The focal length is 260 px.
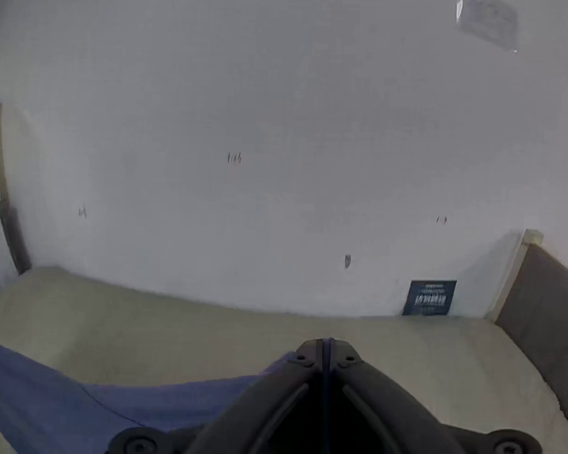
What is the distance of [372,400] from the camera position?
6.1cm

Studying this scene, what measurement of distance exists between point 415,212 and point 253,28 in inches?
26.30

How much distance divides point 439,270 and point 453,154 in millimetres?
372

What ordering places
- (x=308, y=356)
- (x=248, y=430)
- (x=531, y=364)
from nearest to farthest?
(x=248, y=430), (x=308, y=356), (x=531, y=364)

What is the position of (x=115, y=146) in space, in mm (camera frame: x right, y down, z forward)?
(-549, -249, 723)

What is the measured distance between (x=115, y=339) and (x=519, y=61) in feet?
4.727

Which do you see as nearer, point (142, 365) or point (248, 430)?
point (248, 430)

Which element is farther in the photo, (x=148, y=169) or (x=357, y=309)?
(x=357, y=309)

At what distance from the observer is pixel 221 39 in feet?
1.883

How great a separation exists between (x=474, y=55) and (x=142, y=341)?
1224mm

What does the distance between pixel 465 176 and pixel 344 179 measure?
356 mm

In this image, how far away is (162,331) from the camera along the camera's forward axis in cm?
70.6

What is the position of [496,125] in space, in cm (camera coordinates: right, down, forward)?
(58.8, -29.6, 54.4)

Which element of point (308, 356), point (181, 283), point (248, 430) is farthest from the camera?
point (181, 283)

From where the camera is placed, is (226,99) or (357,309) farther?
(357,309)

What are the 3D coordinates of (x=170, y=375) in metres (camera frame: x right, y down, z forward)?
(-0.298, 0.363, 0.564)

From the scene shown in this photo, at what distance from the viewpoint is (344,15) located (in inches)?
20.09

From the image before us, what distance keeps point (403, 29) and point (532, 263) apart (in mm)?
780

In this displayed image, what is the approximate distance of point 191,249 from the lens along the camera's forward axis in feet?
2.669

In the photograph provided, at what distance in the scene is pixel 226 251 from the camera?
798 millimetres

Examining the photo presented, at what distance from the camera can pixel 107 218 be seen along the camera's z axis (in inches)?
32.39

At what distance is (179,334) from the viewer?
70.2 cm

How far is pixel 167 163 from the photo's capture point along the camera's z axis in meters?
0.721
